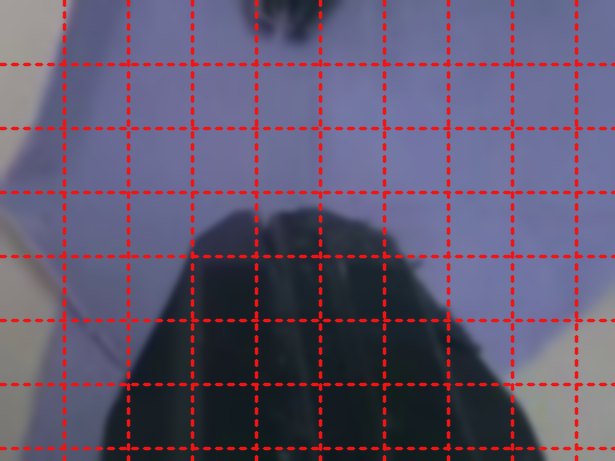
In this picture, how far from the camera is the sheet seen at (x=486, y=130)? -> approximately 0.120 m
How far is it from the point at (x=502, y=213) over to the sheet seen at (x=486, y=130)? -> approximately 0.013 m
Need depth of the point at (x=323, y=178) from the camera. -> approximately 0.112 m
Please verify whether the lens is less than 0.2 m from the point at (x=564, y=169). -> yes
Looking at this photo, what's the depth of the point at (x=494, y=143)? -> approximately 0.119 m
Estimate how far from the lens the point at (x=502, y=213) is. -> approximately 0.114 m
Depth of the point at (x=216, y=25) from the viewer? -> approximately 0.119 m
